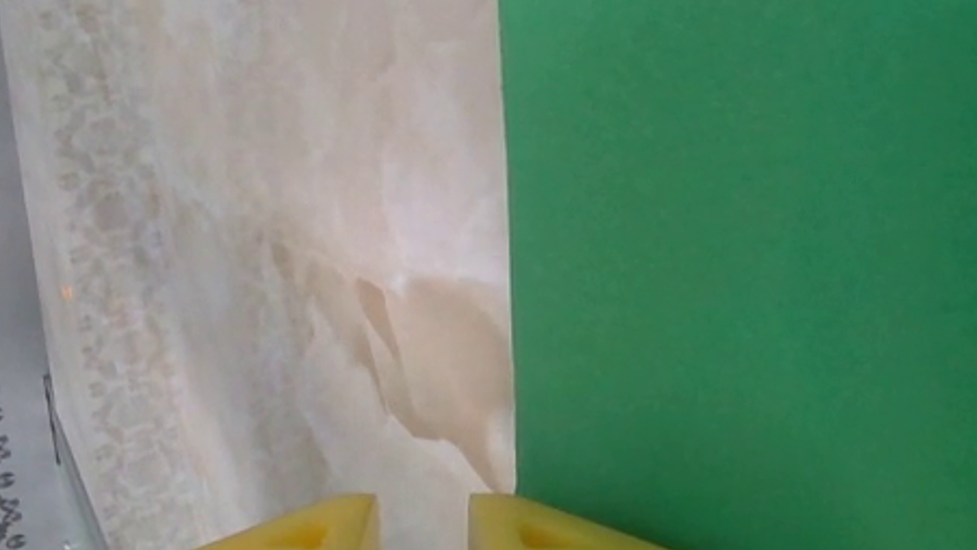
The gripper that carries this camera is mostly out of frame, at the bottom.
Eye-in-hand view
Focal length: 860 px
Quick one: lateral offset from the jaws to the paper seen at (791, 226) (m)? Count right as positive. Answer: 0.026
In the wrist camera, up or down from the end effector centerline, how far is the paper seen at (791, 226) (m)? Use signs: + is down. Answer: -0.045
